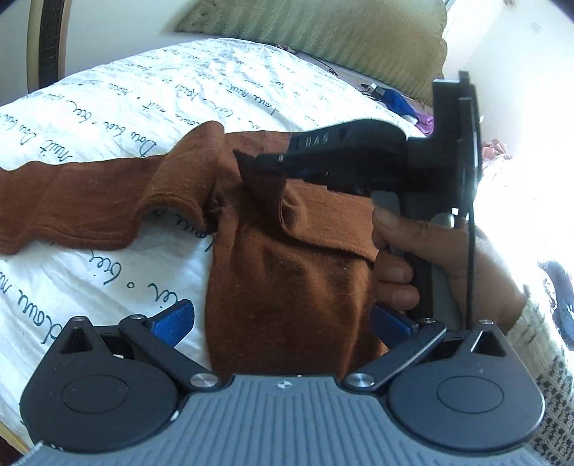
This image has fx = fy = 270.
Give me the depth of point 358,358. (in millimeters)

191 mm

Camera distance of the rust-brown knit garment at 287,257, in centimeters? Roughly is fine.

23 cm

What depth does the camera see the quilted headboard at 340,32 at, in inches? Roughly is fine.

37 in

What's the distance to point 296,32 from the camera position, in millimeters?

873 mm

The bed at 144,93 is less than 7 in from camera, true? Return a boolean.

False

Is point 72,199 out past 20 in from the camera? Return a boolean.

False

